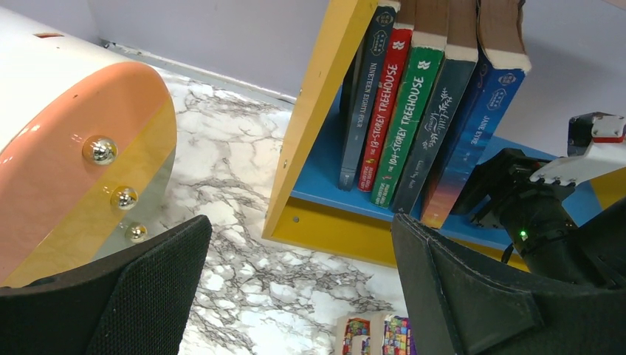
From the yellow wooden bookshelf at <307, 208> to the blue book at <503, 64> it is 13 inches.
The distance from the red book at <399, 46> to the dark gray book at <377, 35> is 1 inch.
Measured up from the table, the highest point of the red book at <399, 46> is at 13 inches.
